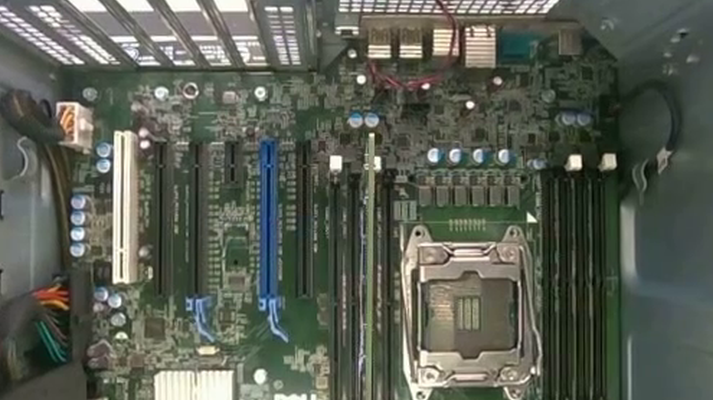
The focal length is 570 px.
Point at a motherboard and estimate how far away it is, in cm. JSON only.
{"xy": [268, 216], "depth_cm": 32.6}
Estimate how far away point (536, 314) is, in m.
0.331
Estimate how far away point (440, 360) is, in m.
0.327
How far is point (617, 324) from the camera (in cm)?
33.3
